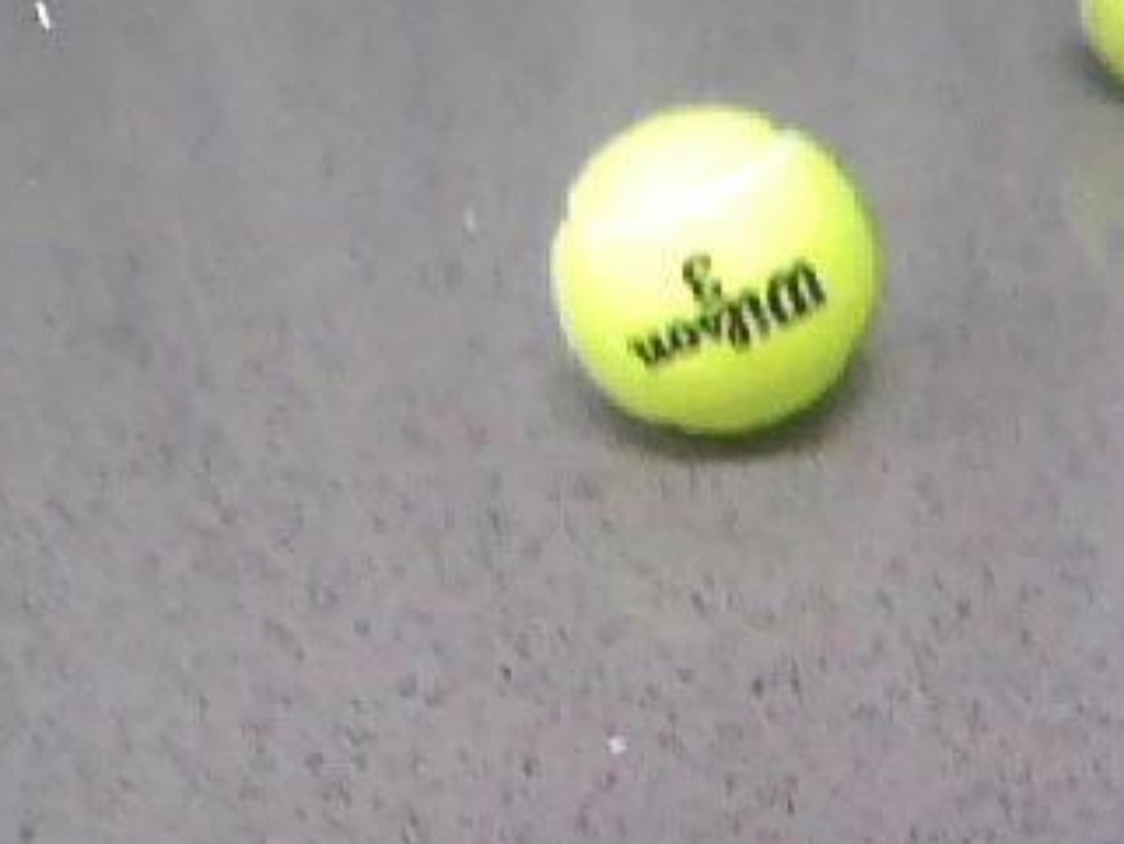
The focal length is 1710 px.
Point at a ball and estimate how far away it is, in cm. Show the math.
Pixel: (716, 243)
Opposite edges: (712, 106), (712, 432)
Apparent size = 432 - 106 = 326 px
Real size ≈ 6.5 cm
Distance from the camera = focal length × real size / apparent size = 1710 × 6.5 / 326 = 34.1 cm
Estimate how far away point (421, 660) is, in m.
0.325
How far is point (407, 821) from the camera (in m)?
0.295
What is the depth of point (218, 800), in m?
0.300
